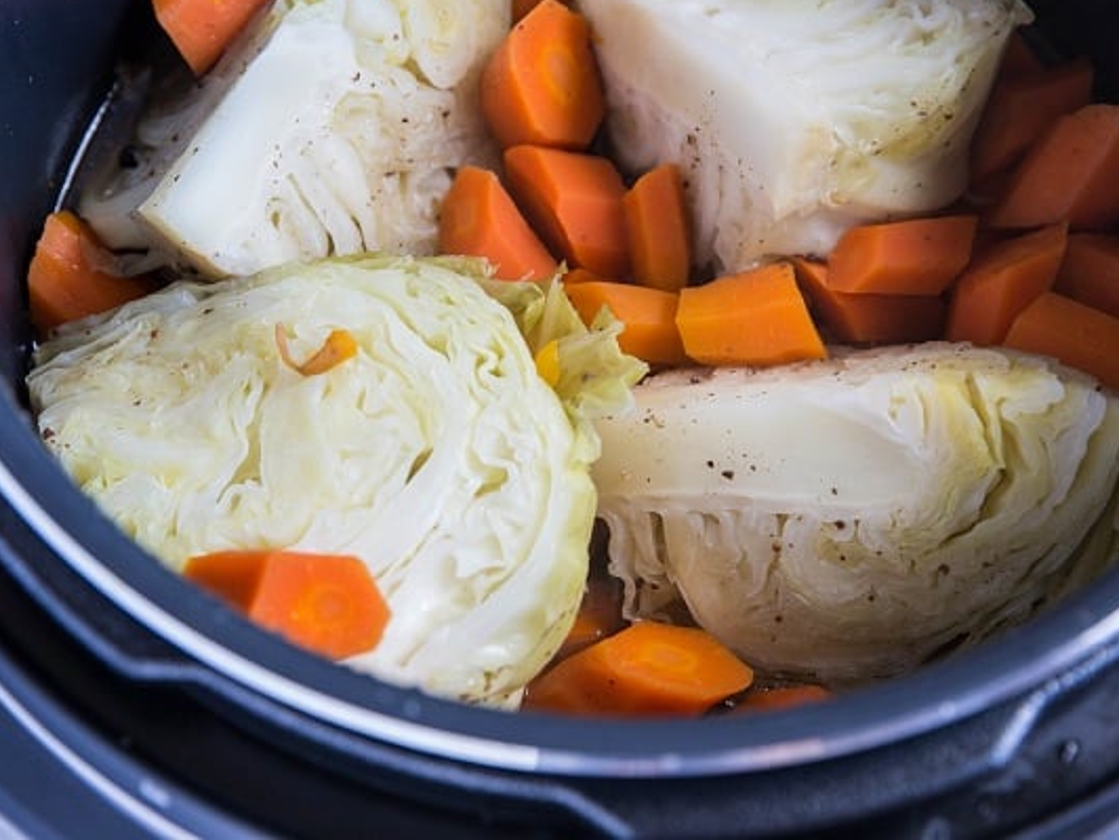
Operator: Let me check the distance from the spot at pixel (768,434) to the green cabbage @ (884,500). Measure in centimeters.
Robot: around 2.5 cm
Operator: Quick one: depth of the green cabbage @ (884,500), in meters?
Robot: around 0.450 m
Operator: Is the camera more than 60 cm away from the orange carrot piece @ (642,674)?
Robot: no
